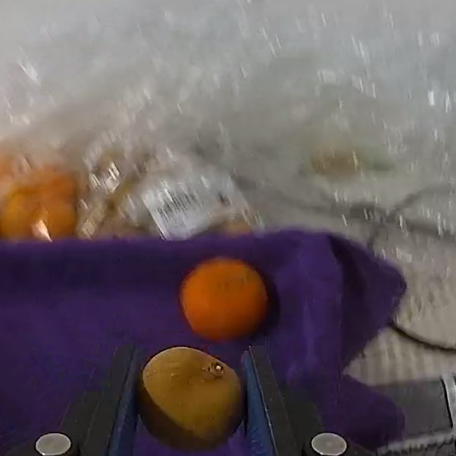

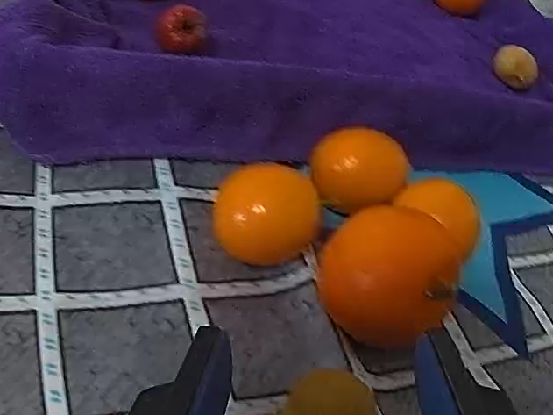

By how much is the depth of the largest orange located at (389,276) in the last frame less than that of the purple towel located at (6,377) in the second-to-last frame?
80 mm
